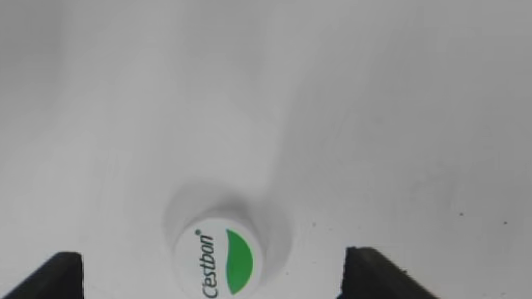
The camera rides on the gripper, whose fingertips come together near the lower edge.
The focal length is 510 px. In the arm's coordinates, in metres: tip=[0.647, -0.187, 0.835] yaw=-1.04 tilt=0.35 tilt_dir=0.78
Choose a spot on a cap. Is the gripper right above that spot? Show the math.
Cap: at (220, 259)
Going straight down, the gripper lands at: (223, 250)
Gap right in the image ≈ 0.000 m
Gap up in the image ≈ -0.002 m
Image right, in the arm's axes = (cos(yaw), sin(yaw)) = (cos(-1.04), sin(-1.04)) = (0.506, -0.862)
Image up, in the arm's axes = (-sin(yaw), cos(yaw)) = (0.862, 0.506)
Move = gap right × image right + gap up × image up = 0.000 × (0.506, -0.862) + (-0.002) × (0.862, 0.506) = (-0.002, -0.001) m
New position = tip + move = (0.647, -0.187) + (-0.002, -0.001) = (0.645, -0.188) m
Length of the move = √((-0.002)² + (-0.001)²) = 0.002 m
Lined up (within 0.02 m)? 0.002 < 0.02, so yes
